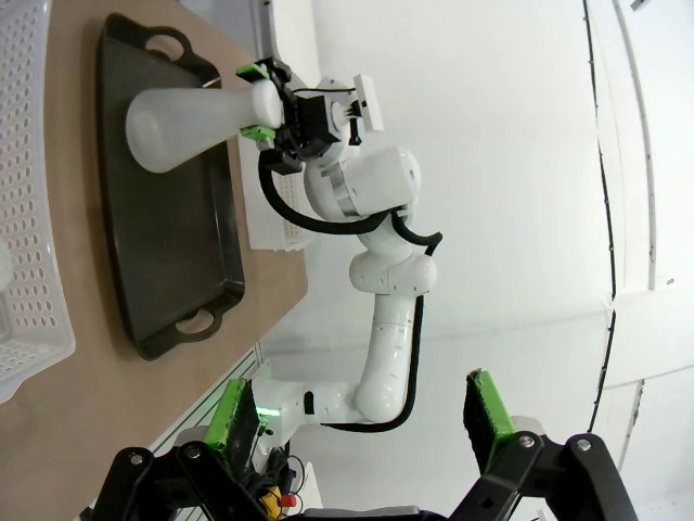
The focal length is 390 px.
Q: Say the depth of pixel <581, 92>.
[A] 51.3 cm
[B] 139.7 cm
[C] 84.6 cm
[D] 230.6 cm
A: [B]
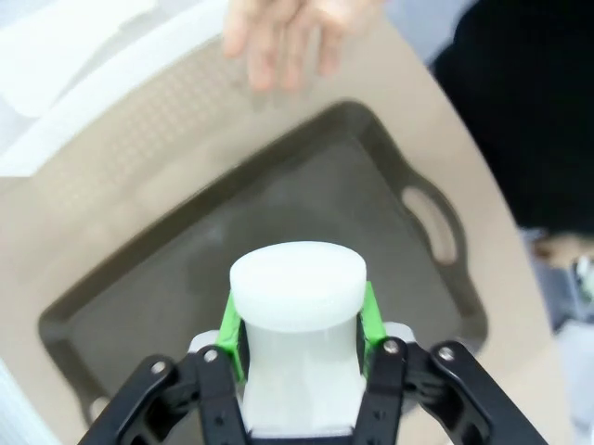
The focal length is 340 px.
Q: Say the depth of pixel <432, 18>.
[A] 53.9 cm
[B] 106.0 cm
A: [B]
